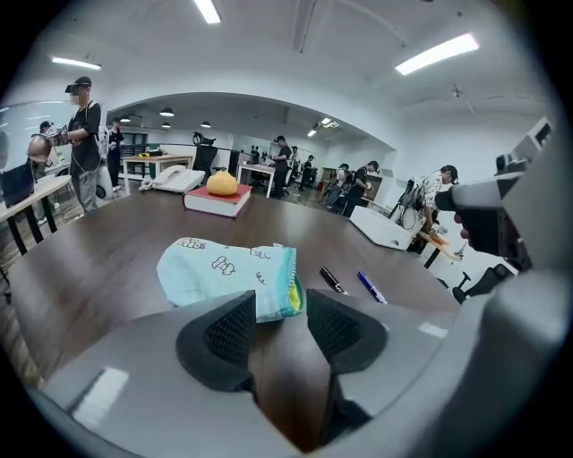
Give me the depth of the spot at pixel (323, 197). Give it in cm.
481.4 cm
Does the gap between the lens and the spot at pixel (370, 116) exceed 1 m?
yes
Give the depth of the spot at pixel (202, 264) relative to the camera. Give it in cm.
12.4 cm
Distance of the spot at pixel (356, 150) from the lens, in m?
3.696 m
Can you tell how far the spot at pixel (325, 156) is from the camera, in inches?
202.3 in
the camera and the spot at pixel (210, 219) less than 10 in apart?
no
